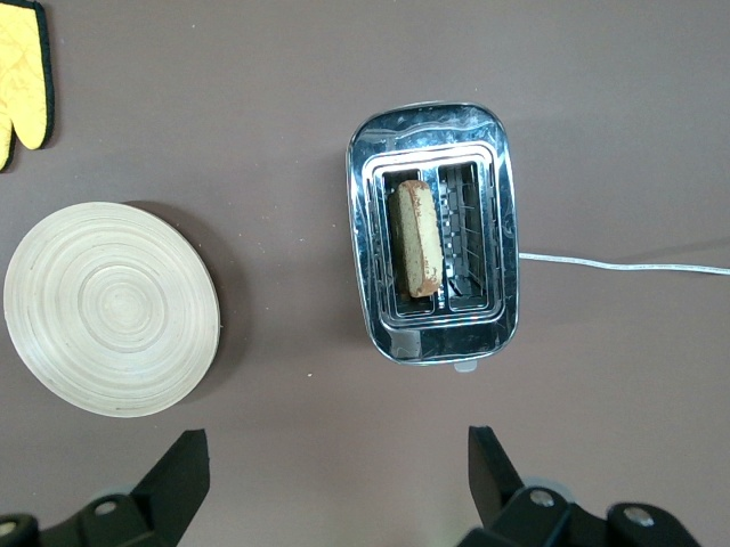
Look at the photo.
(1) Report the depth value at the plate. Round it.
Solution: 25 in.
(2) Determine whether the plate is wider than 22 in.
Solution: No.
(3) How much length does the bread have? Round it.
Solution: 4 in.
